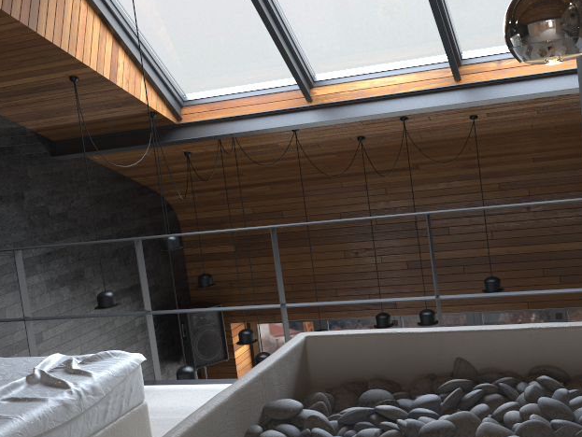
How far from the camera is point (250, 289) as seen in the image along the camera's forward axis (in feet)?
33.2

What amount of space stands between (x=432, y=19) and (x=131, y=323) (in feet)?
15.8

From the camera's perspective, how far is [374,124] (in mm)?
7623

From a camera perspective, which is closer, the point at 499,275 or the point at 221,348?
the point at 499,275

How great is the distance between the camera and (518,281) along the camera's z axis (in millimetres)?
8921

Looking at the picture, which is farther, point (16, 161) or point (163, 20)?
point (16, 161)

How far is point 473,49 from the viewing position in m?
6.69

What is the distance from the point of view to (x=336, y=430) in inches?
115

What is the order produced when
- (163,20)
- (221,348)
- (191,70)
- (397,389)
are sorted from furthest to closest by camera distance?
(221,348) > (191,70) > (163,20) > (397,389)

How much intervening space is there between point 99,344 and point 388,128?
3.70 m

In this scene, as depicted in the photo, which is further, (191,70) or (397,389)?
(191,70)

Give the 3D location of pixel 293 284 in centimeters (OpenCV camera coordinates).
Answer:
(4, 78, 990)

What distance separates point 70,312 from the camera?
825 cm

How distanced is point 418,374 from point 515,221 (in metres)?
5.86

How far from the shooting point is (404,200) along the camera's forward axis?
9.24m

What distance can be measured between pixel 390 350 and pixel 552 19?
7.50 ft

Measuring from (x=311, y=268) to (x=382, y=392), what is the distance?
664 centimetres

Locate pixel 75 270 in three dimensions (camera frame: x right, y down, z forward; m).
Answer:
(-2.15, 0.51, 8.37)

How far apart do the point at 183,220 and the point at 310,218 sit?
1.67 meters

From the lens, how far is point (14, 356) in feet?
24.6

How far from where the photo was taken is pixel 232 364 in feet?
34.0

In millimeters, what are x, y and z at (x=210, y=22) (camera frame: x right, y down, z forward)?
(-666, -1626, 6873)

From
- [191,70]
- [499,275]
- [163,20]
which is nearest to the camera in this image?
[163,20]
